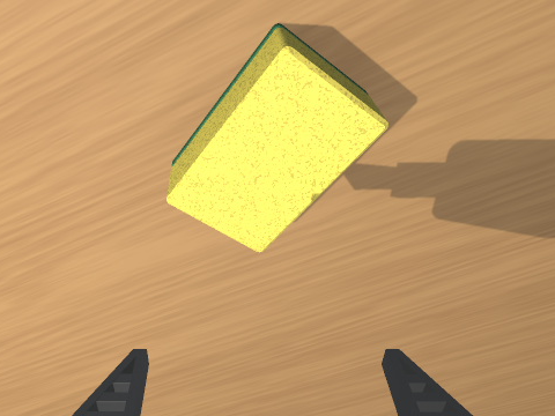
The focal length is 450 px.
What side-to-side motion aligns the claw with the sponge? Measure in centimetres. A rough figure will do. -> 1 to the right
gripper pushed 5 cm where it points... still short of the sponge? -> yep
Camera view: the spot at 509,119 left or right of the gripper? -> right
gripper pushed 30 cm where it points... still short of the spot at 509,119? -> nope
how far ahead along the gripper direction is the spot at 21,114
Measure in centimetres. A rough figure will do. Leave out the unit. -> 13
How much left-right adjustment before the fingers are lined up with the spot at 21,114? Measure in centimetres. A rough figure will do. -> 11 to the left
